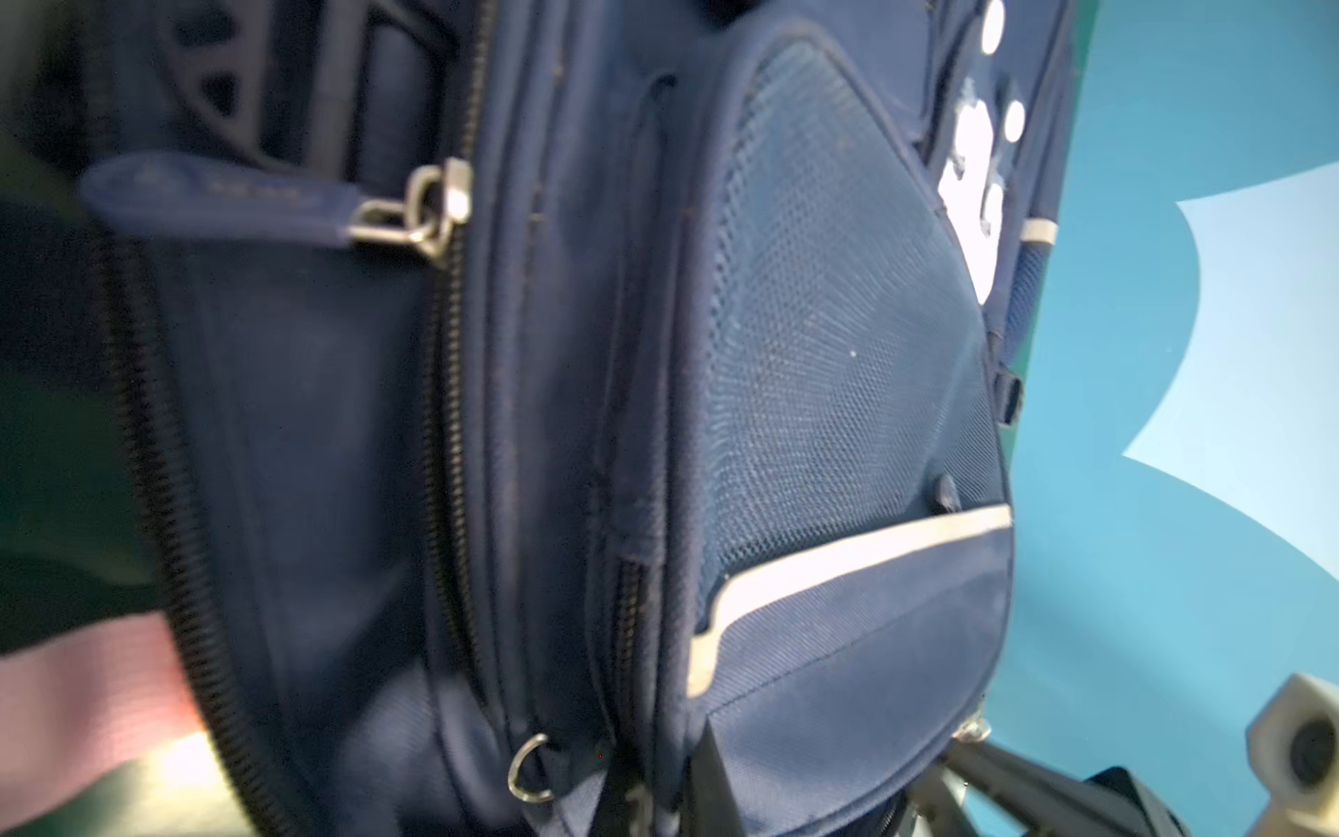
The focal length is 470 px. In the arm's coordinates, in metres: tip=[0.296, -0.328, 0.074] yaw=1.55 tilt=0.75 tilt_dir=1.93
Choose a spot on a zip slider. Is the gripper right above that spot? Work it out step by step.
Zip slider: at (150, 193)
Spot straight below the gripper: (664, 700)
Error right in the image ≈ -0.060 m
Error up in the image ≈ 0.085 m
Image right, in the arm's axes = (cos(yaw), sin(yaw)) = (cos(1.55), sin(1.55)) = (0.021, 1.000)
Image up, in the arm's axes = (-sin(yaw), cos(yaw)) = (-1.000, 0.021)
Move = error right · image right + error up · image up = -0.060 · (0.021, 1.000) + 0.085 · (-1.000, 0.021) = (-0.086, -0.058) m
New position = tip + move = (0.296, -0.328) + (-0.086, -0.058) = (0.210, -0.386) m
Distance to move = √((-0.086)² + (-0.058)²) = 0.104 m
Lined up (within 0.02 m)? 0.104 ≥ 0.02, so no
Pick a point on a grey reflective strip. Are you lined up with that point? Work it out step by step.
Grey reflective strip: at (825, 556)
Spot straight below the gripper: (664, 700)
Error right in the image ≈ 0.044 m
Error up in the image ≈ 0.019 m
Image right, in the arm's axes = (cos(yaw), sin(yaw)) = (cos(1.55), sin(1.55)) = (0.021, 1.000)
Image up, in the arm's axes = (-sin(yaw), cos(yaw)) = (-1.000, 0.021)
Move = error right · image right + error up · image up = 0.044 · (0.021, 1.000) + 0.019 · (-1.000, 0.021) = (-0.018, 0.044) m
New position = tip + move = (0.296, -0.328) + (-0.018, 0.044) = (0.278, -0.284) m
Distance to move = √((-0.018)² + 0.044²) = 0.048 m
Lined up (within 0.02 m)? 0.048 ≥ 0.02, so no
